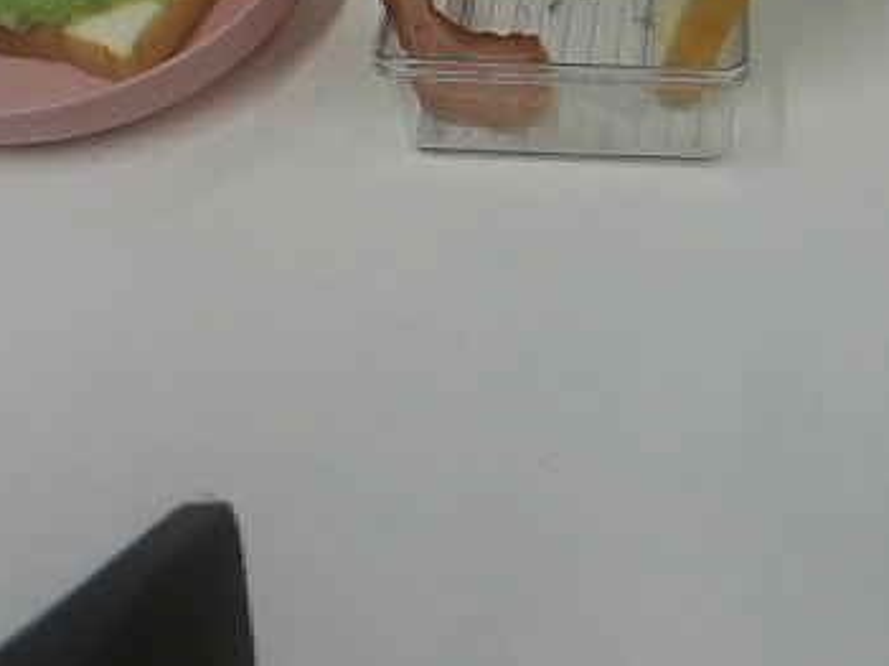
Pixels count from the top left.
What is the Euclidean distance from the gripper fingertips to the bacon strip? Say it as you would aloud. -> Thirty-five centimetres
